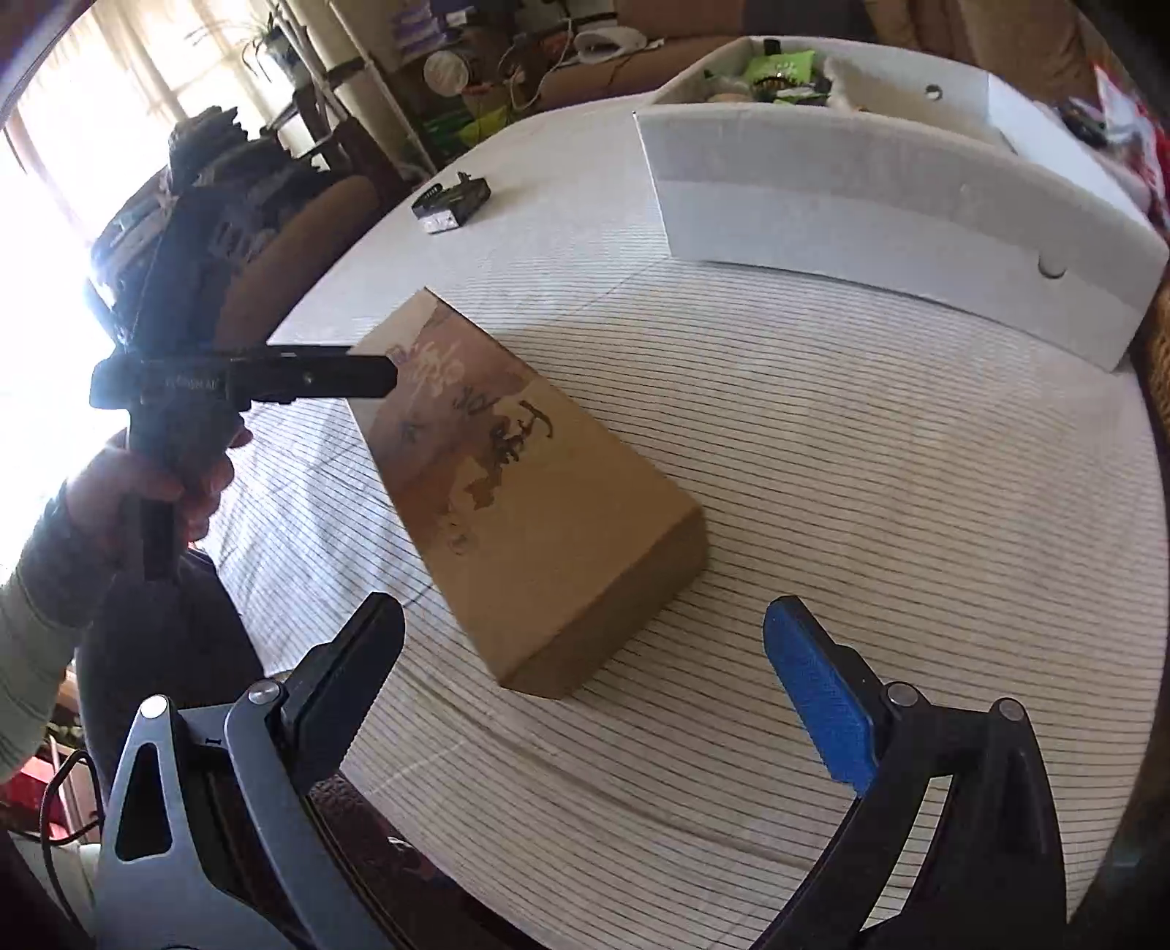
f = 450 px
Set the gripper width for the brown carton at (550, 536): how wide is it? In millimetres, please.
74

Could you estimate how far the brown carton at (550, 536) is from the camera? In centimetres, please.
13.3

